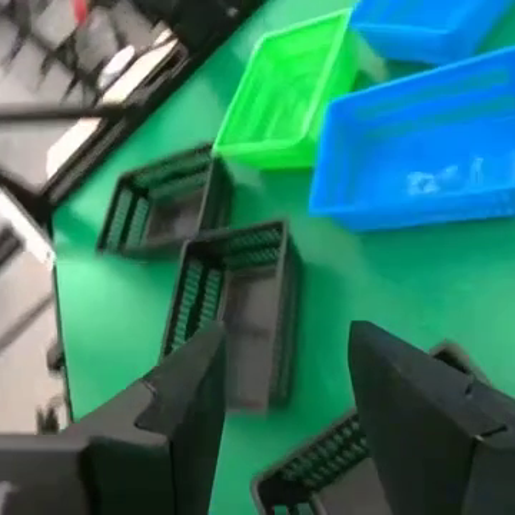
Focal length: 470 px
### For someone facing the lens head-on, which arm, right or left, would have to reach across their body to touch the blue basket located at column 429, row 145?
right

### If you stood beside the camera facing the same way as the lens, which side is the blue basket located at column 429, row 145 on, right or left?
right

